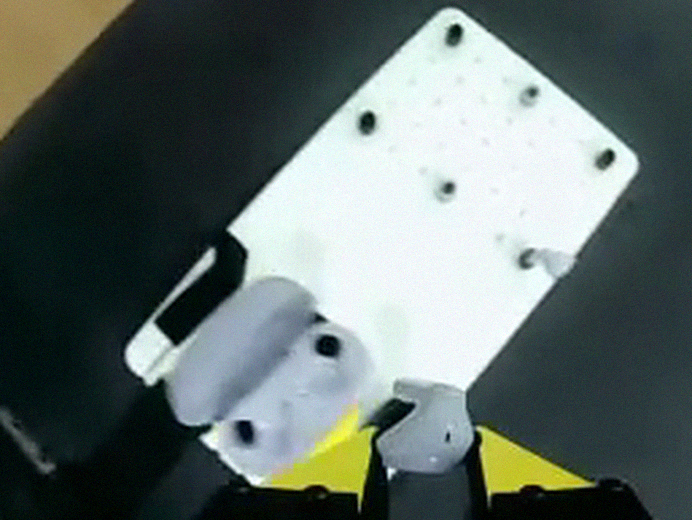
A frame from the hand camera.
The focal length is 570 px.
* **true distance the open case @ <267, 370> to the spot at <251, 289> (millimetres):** 22
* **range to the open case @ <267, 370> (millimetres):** 150
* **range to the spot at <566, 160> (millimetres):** 319
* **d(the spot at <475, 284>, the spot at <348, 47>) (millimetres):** 166
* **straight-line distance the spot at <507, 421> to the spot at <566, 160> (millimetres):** 159
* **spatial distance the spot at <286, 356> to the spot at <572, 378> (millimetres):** 217
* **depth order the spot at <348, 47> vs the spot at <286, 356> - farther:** spot at <348, 47>
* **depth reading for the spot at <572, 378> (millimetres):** 307
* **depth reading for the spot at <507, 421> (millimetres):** 307
